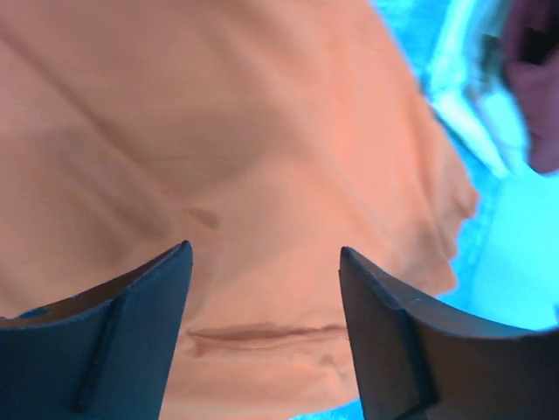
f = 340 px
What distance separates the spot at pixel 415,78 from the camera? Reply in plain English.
Close to 11.2 inches.

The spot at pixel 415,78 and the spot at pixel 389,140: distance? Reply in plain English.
2.2 inches or so.

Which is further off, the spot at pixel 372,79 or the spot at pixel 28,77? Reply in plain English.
the spot at pixel 372,79

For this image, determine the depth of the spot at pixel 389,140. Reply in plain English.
Approximately 11.4 inches.

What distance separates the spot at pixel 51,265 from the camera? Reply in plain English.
Somewhere near 5.8 inches.

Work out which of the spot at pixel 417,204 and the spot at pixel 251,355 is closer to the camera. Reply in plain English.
The spot at pixel 251,355 sits closer.

